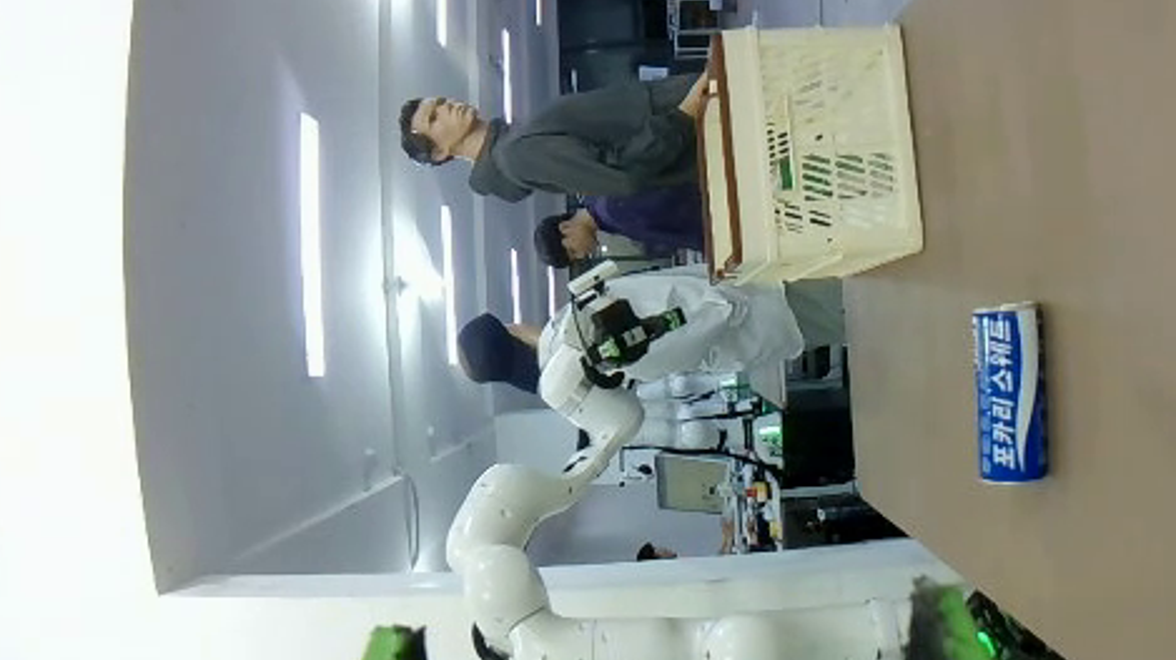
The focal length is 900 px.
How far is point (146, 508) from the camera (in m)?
2.146
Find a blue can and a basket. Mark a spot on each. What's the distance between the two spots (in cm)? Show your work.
Blue can: at (1009, 337), depth ≈ 63.9 cm
Basket: at (808, 156), depth ≈ 90.9 cm
Offset across the image ≈ 22.8 cm
Depth offset = 90.9 - 63.9 = 27.0 cm
Distance = √(offset across the image² + depth offset²) = √(22.8² + 27.0²) = 35.3 cm
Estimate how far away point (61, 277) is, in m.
2.066
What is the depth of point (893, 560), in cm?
202.0
